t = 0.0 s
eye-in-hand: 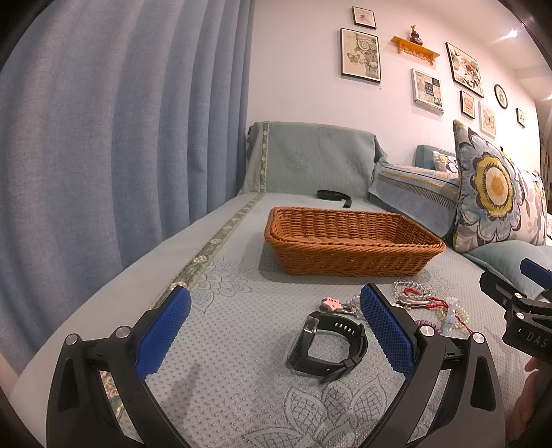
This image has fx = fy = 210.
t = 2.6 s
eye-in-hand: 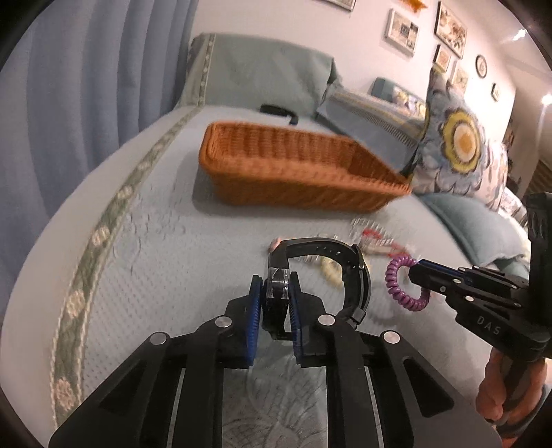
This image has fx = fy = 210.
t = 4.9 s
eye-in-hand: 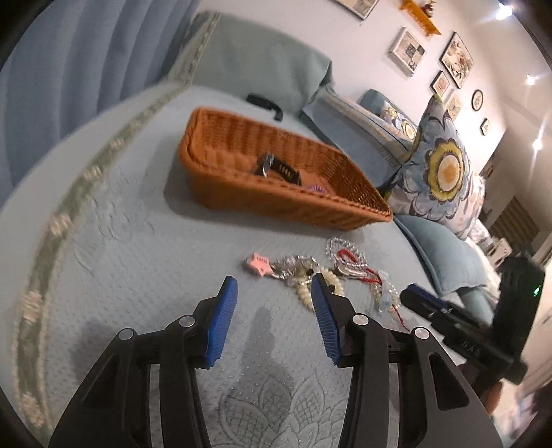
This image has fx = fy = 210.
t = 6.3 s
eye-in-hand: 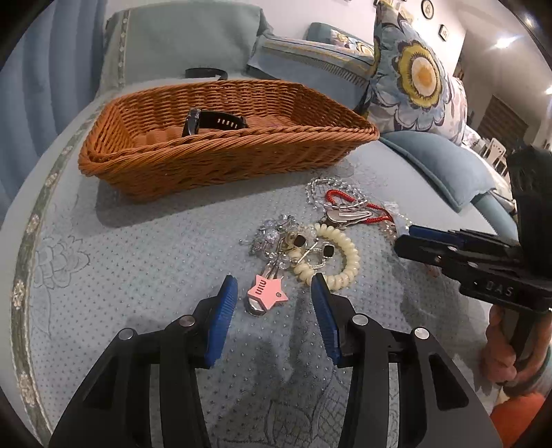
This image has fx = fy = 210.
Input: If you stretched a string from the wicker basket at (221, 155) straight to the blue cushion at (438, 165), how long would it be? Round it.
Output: 18 inches
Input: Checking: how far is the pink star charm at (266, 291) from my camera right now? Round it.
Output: 5 inches
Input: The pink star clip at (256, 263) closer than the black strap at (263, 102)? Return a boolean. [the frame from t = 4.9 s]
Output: true
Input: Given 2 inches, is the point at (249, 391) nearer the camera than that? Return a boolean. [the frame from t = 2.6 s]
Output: false
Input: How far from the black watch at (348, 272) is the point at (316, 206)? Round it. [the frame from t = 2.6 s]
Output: 6 inches
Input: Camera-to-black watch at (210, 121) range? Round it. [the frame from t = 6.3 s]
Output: 8 inches
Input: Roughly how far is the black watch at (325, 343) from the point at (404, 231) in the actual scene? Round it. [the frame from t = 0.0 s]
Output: 13 inches
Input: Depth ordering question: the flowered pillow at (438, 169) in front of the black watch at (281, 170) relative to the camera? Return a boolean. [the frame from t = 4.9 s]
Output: false
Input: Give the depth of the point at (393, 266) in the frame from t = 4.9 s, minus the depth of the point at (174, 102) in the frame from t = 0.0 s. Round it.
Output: -8 inches
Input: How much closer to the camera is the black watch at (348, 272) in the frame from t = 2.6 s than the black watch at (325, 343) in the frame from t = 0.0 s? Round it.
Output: 2 inches
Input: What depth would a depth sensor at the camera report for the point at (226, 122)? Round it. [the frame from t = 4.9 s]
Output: 12 inches
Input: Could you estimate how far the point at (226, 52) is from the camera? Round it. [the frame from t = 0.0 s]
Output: 28 inches
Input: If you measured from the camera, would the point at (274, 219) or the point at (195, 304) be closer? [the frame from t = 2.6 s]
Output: the point at (195, 304)
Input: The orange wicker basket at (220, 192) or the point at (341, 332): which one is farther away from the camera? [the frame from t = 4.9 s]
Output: the orange wicker basket at (220, 192)
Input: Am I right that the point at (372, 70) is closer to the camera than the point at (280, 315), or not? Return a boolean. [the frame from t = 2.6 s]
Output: false
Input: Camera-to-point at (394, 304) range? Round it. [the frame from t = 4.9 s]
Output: 9 inches
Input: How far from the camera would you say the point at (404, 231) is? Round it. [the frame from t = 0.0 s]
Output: 15 inches
